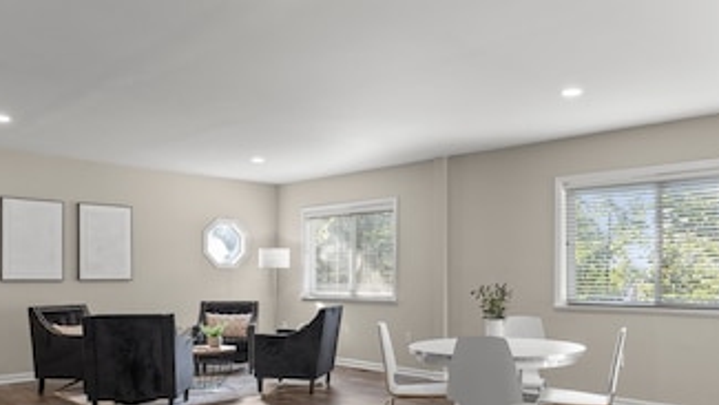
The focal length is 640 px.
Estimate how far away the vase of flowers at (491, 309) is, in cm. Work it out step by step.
Edge pixels: (492, 282), (492, 336)
Physical size: about 37.2 cm
Apparent size = 336 - 282 = 54 px
Depth = focal length * physical size / apparent size = 640 * 37.2 / 54 = 440.9 cm
